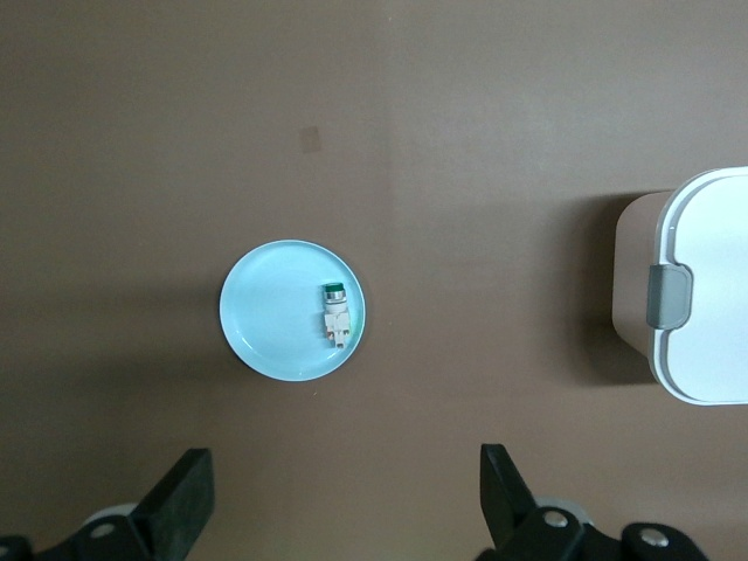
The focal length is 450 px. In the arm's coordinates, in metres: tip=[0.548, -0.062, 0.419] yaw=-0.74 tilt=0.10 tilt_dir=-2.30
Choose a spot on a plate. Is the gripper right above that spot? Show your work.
Plate: pixel (264, 323)
Going straight down, the gripper lands at: (369, 270)
Error right in the picture: about -0.137 m
Error up in the picture: about -0.064 m
Picture right, in the arm's axes = (cos(yaw), sin(yaw)) = (cos(-0.74), sin(-0.74)) = (0.738, -0.674)
Picture up, in the arm's axes = (-sin(yaw), cos(yaw)) = (0.674, 0.738)
Move = error right * picture right + error up * picture up = -0.137 * (0.738, -0.674) + (-0.064) * (0.674, 0.738) = (-0.144, 0.045) m
Goal = tip + move = (0.548, -0.062) + (-0.144, 0.045) = (0.404, -0.017) m
Distance to move = sqrt((-0.144)^2 + 0.045^2) = 0.151 m
Lined up (within 0.02 m)? 0.151 >= 0.02, so no
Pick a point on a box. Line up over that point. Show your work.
Box: pixel (703, 303)
Going straight down, the gripper lands at: (369, 270)
Error right in the picture: about 0.329 m
Error up in the picture: about -0.016 m
Picture right, in the arm's axes = (cos(yaw), sin(yaw)) = (cos(-0.74), sin(-0.74)) = (0.738, -0.674)
Picture up, in the arm's axes = (-sin(yaw), cos(yaw)) = (0.674, 0.738)
Move = error right * picture right + error up * picture up = 0.329 * (0.738, -0.674) + (-0.016) * (0.674, 0.738) = (0.232, -0.234) m
Goal = tip + move = (0.548, -0.062) + (0.232, -0.234) = (0.780, -0.296) m
Distance to move = sqrt(0.232^2 + (-0.234)^2) = 0.330 m
Lined up before moving (within 0.02 m)? 0.330 >= 0.02, so no
